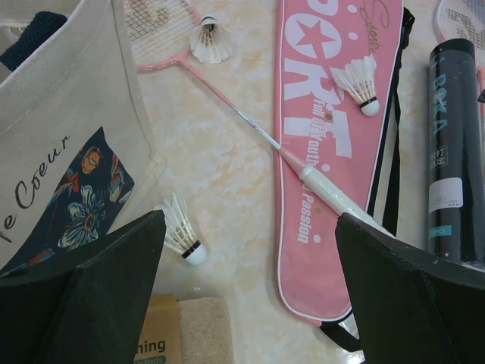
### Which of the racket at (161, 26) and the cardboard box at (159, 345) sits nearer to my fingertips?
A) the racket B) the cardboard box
B

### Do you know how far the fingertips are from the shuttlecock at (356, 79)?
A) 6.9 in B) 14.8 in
B

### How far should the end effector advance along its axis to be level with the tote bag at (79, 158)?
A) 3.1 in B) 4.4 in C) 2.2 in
A

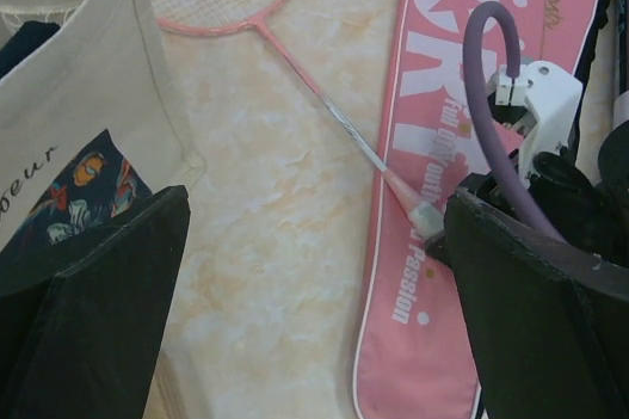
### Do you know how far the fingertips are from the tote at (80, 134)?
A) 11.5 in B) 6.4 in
B

